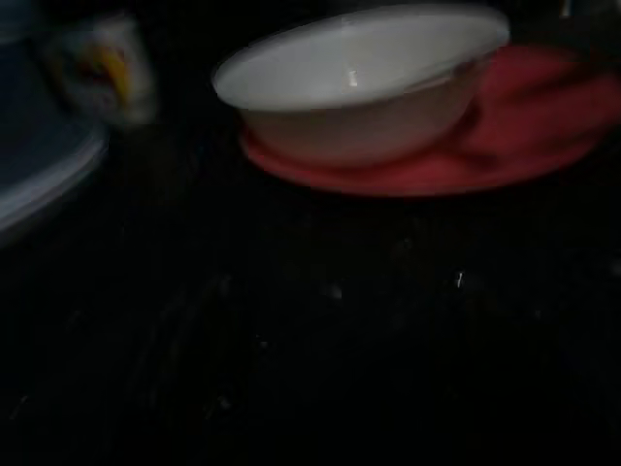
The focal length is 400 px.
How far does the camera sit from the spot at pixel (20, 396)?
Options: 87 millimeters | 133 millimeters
133 millimeters
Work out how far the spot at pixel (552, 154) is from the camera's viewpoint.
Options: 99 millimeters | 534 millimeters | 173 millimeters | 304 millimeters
173 millimeters
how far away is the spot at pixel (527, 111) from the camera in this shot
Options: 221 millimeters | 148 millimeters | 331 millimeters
221 millimeters
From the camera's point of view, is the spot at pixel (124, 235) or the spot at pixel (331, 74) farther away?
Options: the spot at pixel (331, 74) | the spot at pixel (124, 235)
the spot at pixel (331, 74)
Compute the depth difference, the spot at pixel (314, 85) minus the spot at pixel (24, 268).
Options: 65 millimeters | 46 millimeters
65 millimeters
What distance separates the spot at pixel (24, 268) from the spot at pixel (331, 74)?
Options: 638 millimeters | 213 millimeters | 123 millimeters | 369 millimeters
213 millimeters
